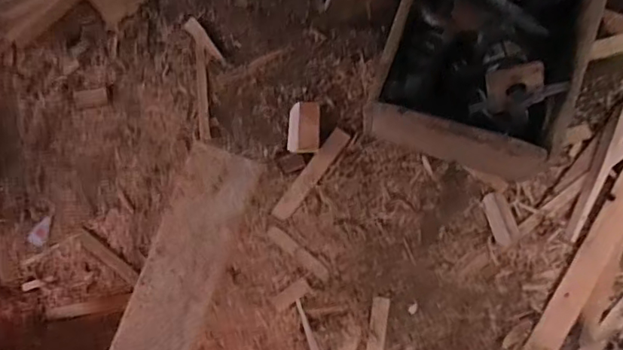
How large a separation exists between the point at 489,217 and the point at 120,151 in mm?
791

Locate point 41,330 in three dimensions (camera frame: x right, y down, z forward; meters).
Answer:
(-0.545, 0.314, 1.124)

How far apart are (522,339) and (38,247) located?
3.258 feet

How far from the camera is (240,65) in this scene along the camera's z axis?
4.044 ft

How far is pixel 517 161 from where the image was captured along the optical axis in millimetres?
960

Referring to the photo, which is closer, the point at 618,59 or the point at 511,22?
the point at 511,22

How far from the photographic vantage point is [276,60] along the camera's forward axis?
4.042 feet

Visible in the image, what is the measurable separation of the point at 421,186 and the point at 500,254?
0.206 metres

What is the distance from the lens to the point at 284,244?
1.134m

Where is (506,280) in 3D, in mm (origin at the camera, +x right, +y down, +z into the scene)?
(387, 209, 1105)

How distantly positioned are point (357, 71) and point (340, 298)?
48.2 cm

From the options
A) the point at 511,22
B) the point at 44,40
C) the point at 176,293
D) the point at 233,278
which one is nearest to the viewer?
the point at 176,293

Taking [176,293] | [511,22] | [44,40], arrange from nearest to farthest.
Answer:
[176,293], [511,22], [44,40]

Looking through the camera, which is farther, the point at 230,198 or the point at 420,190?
the point at 420,190

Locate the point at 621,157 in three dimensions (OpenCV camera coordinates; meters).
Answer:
(0.644, -0.036, 1.155)

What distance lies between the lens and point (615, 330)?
1.062m

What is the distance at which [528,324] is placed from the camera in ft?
3.539

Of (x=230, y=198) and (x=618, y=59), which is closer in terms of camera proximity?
(x=230, y=198)

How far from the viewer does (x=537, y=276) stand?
3.615 ft

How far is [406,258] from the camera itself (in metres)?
1.131

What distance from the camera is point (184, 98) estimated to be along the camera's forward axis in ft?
4.019

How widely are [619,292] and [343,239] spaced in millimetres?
545

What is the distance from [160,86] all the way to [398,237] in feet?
2.010
